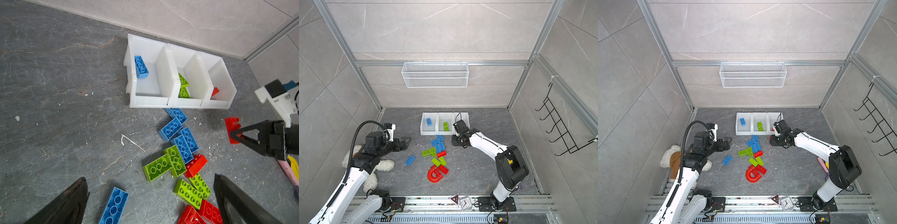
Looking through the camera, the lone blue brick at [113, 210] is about two hundred thirty-seven millimetres away.
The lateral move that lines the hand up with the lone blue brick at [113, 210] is seventy-one millimetres to the left.
